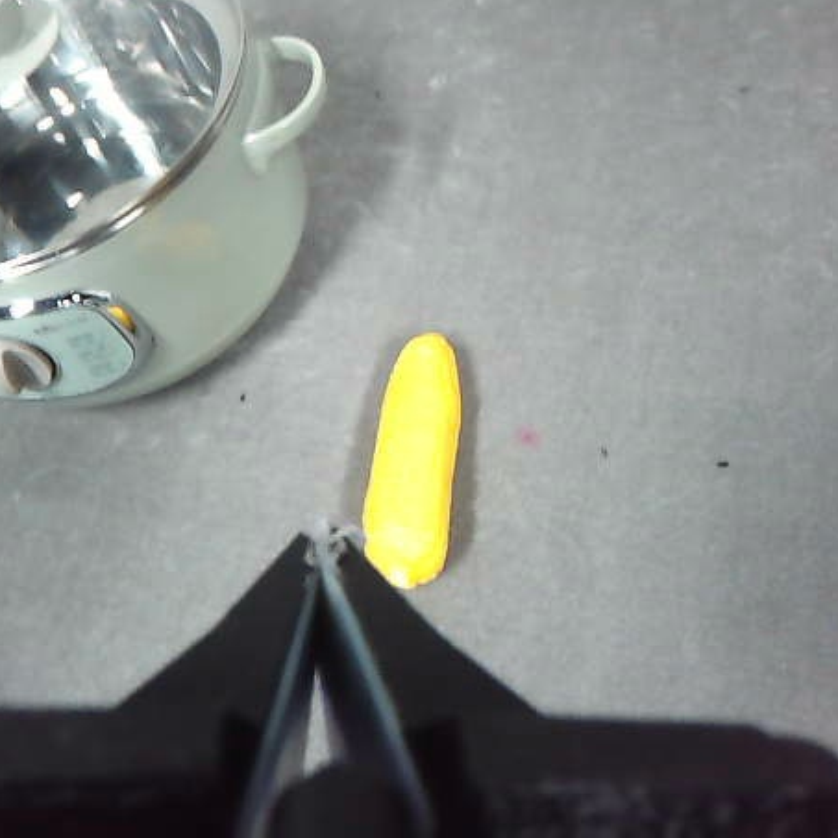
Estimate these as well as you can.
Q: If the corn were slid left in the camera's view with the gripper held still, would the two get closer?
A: yes
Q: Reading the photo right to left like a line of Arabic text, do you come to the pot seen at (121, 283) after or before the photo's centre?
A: after
